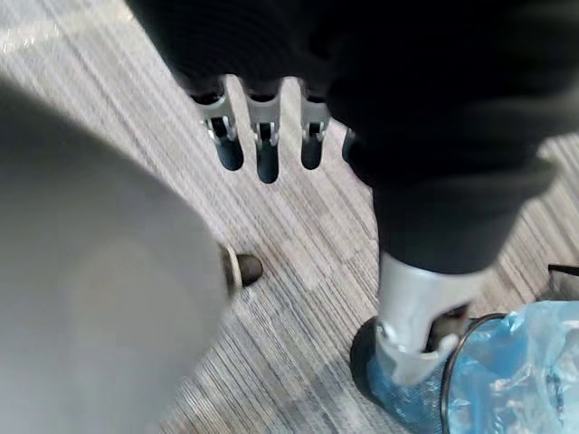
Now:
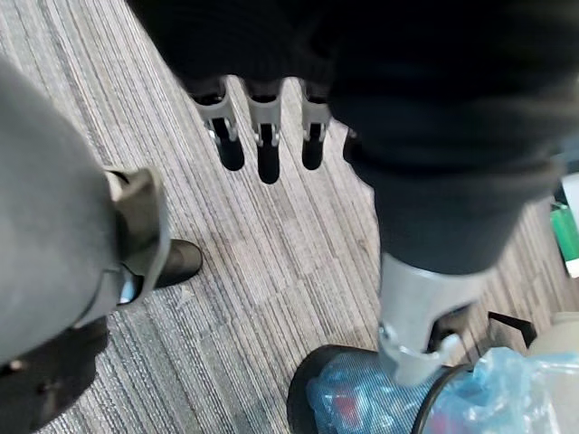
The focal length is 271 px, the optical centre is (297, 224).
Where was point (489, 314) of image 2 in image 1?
[549, 266]
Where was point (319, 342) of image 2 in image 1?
[370, 313]
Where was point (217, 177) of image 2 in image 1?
[258, 192]
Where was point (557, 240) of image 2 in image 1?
out of view
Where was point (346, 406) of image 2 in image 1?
hidden
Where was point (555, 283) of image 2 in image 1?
out of view
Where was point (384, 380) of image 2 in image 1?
hidden
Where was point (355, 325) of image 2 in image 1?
hidden
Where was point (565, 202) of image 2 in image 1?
out of view
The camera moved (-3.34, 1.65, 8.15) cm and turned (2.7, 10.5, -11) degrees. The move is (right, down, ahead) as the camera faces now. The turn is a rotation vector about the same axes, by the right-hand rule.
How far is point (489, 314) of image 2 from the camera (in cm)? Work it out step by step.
Same point in image 1: (549, 266)
Lens distortion: small
With the camera's turn undone = (549, 266) rotated by (-2.7, -10.5, 11) degrees = (460, 310)
Parallax in x = 460 - 489 = -29 px
Pixels from centre = 460 - 297 = 163 px
Depth = (focal length * move right - pixels from centre * move ahead) / parallax = (271 * (-3.34) - 163 * 8.15) / (-29) = (-905.14 - 1328.45) / (-29) = -2233.59 / (-29) = 77.0 cm
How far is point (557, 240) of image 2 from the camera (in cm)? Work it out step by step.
Same point in image 1: out of view, so can't triangulate
Depth by eye ≈ 117.2 cm
